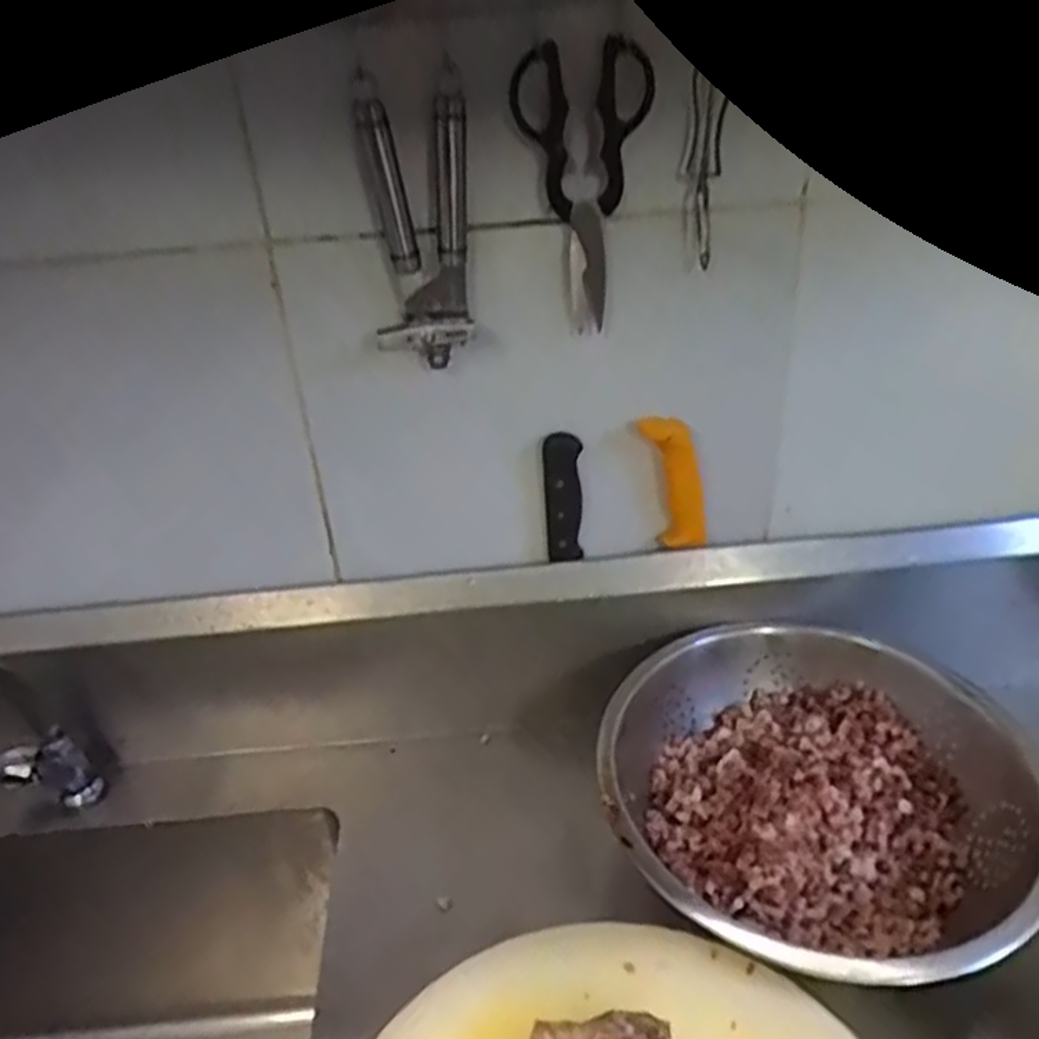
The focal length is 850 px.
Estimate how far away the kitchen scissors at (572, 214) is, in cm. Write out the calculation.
Edge pixels: (639, 44), (575, 327)
Actual size parallel to the image plane ≈ 20.2 cm
Size in the image = √((639 - 575)² + (327 - 44)²) = 290 px
Depth = focal length · actual size / size in the image = 850 · 20.2 / 290 = 59.2 cm
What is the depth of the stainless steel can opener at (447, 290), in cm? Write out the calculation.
Edge pixels: (368, 72), (399, 345)
Actual size parallel to the image plane ≈ 19.1 cm
Size in the image = √((399 - 368)² + (345 - 72)²) = 275 px
Depth = focal length · actual size / size in the image = 850 · 19.1 / 275 = 59.0 cm
